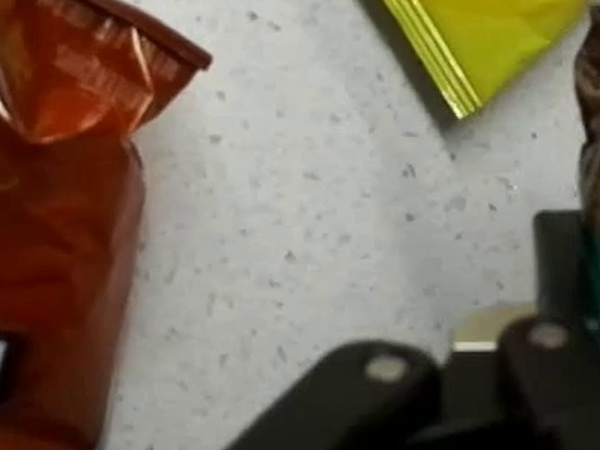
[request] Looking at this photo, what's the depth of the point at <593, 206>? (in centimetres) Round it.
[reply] From the lens, the point at <593, 206> is about 16 centimetres away.
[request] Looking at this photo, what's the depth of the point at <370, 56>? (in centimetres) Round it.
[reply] From the lens, the point at <370, 56> is about 30 centimetres away.
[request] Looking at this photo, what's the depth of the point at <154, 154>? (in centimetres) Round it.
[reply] From the lens, the point at <154, 154> is about 30 centimetres away.
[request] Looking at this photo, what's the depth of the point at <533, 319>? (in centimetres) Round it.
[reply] From the lens, the point at <533, 319> is about 13 centimetres away.
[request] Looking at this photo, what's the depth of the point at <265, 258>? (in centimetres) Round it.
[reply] From the lens, the point at <265, 258> is about 30 centimetres away.
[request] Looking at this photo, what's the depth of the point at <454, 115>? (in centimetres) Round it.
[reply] From the lens, the point at <454, 115> is about 29 centimetres away.
